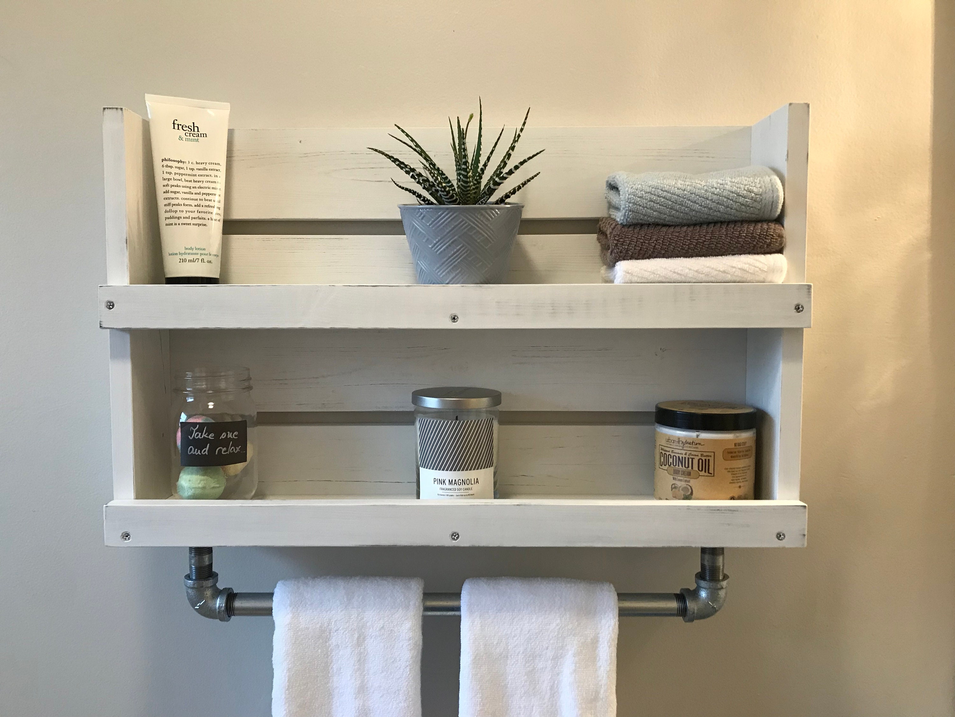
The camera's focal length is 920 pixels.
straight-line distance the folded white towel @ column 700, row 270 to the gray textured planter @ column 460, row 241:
22.0 cm.
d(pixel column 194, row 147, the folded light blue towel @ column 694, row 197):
47.5 cm.
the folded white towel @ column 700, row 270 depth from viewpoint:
83.8 cm.
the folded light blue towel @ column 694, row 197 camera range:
83.2 cm.
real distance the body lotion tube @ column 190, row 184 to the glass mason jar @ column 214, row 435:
24.1 cm.
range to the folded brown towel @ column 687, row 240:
84.0 cm.
